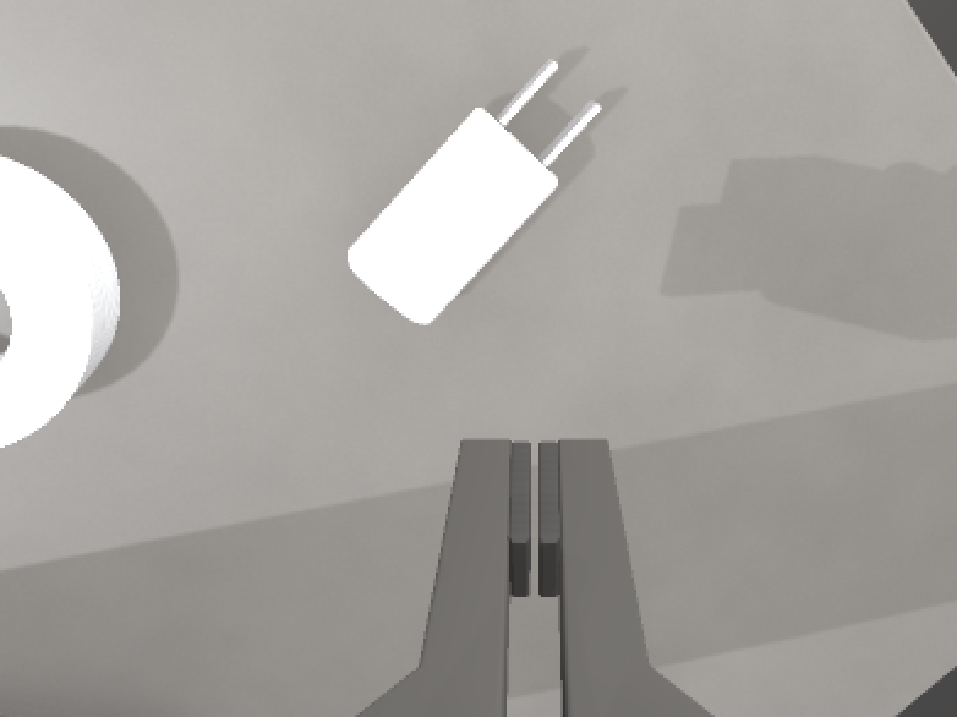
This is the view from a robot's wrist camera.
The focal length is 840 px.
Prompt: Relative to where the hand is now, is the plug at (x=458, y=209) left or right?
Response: The lateral correction needed for the plug at (x=458, y=209) is to the left.

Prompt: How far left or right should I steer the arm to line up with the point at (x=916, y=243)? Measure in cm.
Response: The side-to-side move that centers the gripper on the point at (x=916, y=243) is 9.8 cm to the right.

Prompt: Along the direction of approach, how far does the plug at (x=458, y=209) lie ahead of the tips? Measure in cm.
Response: Along the tool axis, the plug at (x=458, y=209) sits beyond the tool tip by 7.5 cm.

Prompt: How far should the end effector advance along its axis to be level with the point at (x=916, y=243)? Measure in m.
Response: To be level with the point at (x=916, y=243), the gripper must still advance 0.106 m.

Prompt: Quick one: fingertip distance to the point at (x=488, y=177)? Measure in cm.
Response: From the fingertips, the distance to the point at (x=488, y=177) comes to 7.9 cm.

